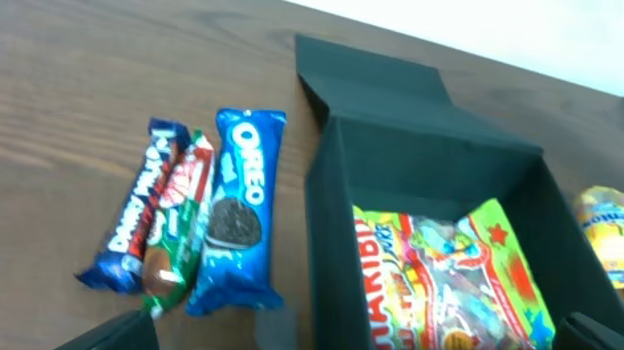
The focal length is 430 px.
> Give the distance from the end effector fingertips to the blue Oreo pack at [234, 275]. [cm] Tell me briefly.
Approximately 17.7cm.
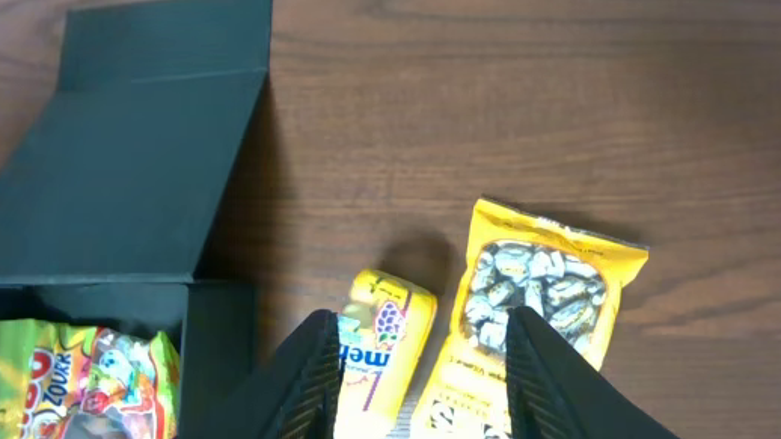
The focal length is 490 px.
> Give the distance from the end effector fingertips to the yellow packet at [552, 267]. [cm] Tell me briefly.
Approximately 22.4cm.
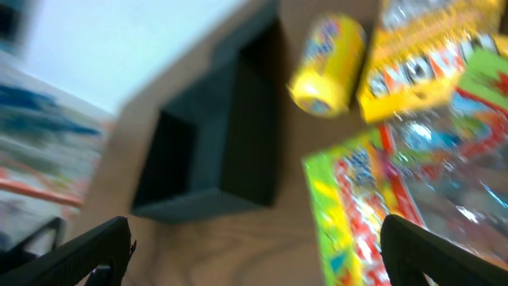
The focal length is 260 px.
> Give the distance from the end effector fingertips to the yellow packet at [424, 48]. [cm] Tell me briefly.
Approximately 19.6cm.
